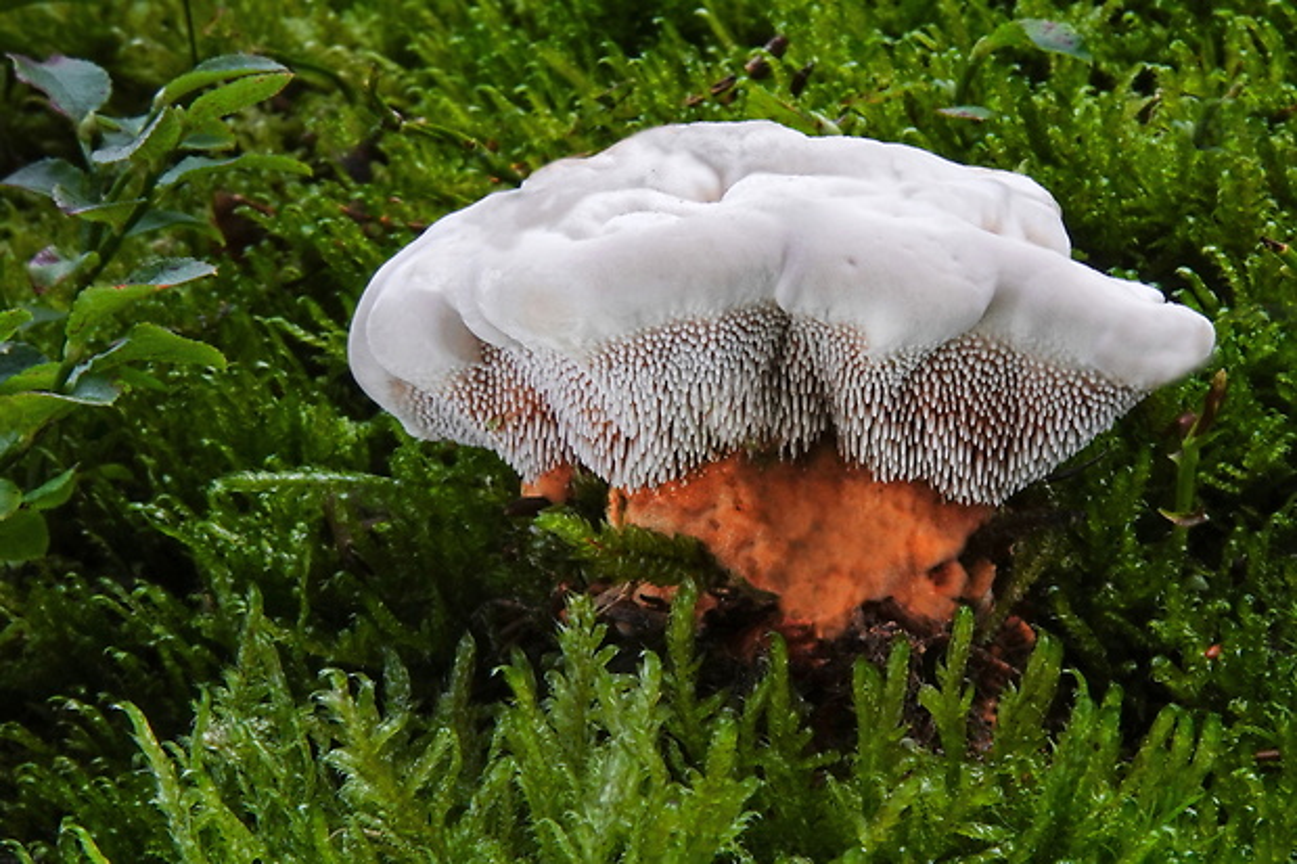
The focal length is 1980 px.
Euclidean distance the mushroom at (770,348) to the spot at (741,425): 0.5 inches
straight-line distance the orange mushroom base at (818,536) to the dark green leaf at (233,162): 4.1 inches
the mushroom depth value: 8.7 inches
depth at the dark green leaf at (233,162): 11.2 inches
the spot at (741,425) z-depth: 9.0 inches
